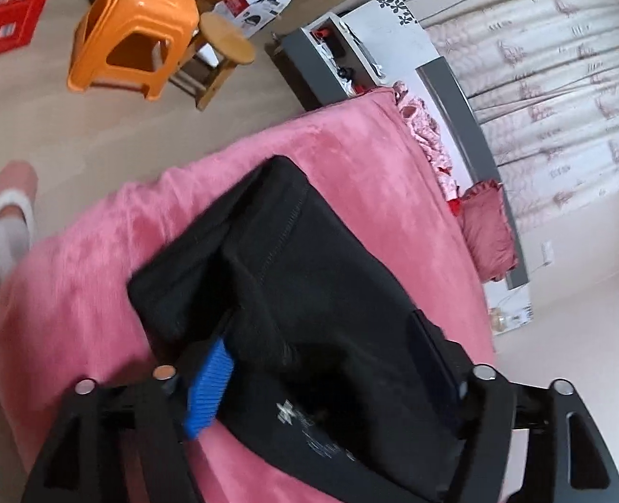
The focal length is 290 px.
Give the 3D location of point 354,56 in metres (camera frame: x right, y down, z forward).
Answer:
(0.245, -1.108, 1.394)

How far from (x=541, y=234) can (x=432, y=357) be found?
2.367m

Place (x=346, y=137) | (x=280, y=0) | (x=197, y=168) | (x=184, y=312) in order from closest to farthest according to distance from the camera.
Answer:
(x=184, y=312) → (x=197, y=168) → (x=346, y=137) → (x=280, y=0)

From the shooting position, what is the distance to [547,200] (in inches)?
61.67

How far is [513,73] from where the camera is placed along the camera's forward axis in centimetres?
124.3

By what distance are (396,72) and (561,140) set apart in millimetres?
1231

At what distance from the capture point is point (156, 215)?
0.145 metres

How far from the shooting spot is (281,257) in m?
0.187

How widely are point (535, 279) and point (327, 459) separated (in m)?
2.563

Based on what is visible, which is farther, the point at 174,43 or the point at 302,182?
the point at 174,43

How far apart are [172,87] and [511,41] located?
189.0 centimetres

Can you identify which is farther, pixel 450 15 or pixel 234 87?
pixel 450 15

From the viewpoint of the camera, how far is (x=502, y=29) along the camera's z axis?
1.116 m

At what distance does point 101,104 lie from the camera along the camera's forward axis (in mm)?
520

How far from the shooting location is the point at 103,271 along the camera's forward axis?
0.106 metres

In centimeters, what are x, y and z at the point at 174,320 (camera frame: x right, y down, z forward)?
(-5.9, 3.0, 11.6)

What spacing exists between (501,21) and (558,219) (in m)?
1.480

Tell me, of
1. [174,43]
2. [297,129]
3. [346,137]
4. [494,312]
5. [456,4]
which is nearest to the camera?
[297,129]

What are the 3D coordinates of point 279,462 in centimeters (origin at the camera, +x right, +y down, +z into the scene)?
(-1.9, 12.1, 13.7)

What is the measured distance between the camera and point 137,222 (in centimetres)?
13.3

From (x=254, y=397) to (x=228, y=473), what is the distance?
1.86 inches

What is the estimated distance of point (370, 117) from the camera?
64.9cm

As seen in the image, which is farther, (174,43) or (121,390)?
(174,43)
